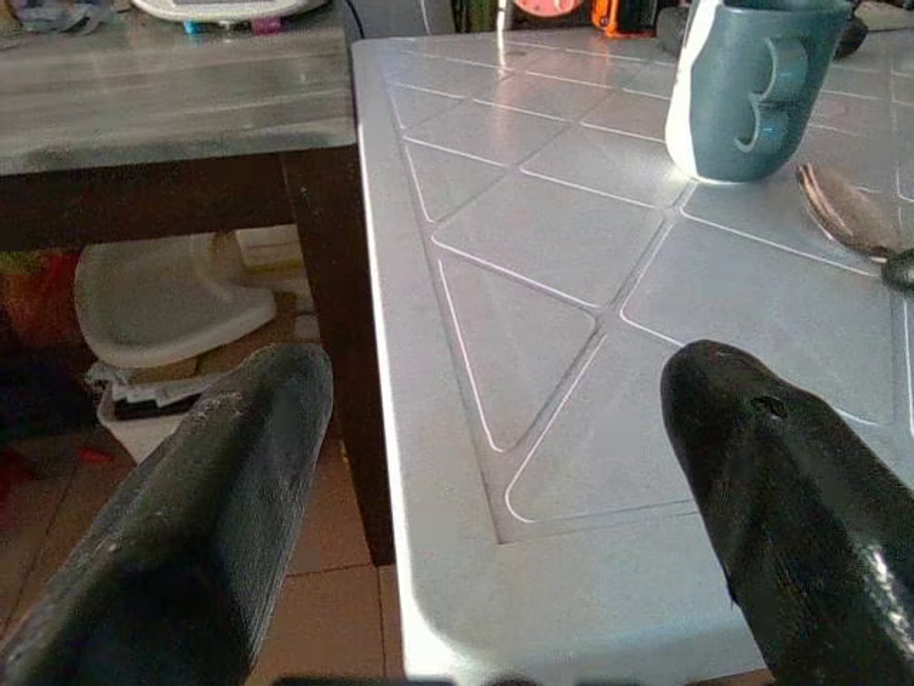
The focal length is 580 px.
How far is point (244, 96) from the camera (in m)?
0.511
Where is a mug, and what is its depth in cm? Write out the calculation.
Pixel: (757, 56)
Endpoints: (677, 67), (814, 100)
Size in the image = √((814 - 677)² + (100 - 67)²) = 141 px
Physical size ≈ 7.5 cm
Depth = focal length × physical size / size in the image = 580 × 7.5 / 141 = 30.9 cm
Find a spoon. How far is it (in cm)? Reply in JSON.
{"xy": [846, 213], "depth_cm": 30.1}
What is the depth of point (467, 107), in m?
0.481
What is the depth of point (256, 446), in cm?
7.0
